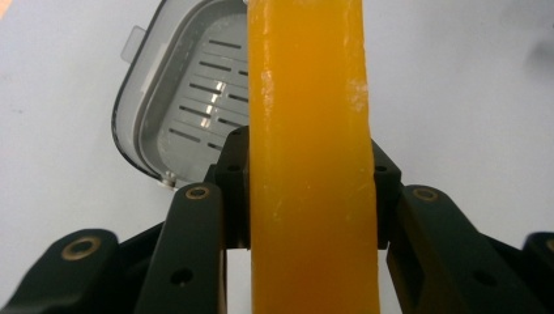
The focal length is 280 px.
Query: From this vantage point, how far off is the container @ column 179, row 104?
Result: 18.9 cm
Query: Give me the range from the camera to point column 195, row 88.
Result: 18.8 cm
Query: I'd like to know the distance between the container @ column 179, row 104 and the sponge @ column 311, row 157.
Result: 14.1 cm
Query: Give me the range from the camera to the sponge @ column 311, row 157.
Result: 7.4 cm
Query: Point column 290, row 24: less than 20 cm from camera?
Result: yep
Query: Nearer to camera: point column 278, row 161, or point column 75, row 97?
Result: point column 278, row 161
Query: I'm wondering how far point column 278, row 161 is from point column 75, row 97.
Result: 21.9 cm
Query: Which one is deeper in the image, point column 297, row 160 or point column 58, row 45?
Result: point column 58, row 45
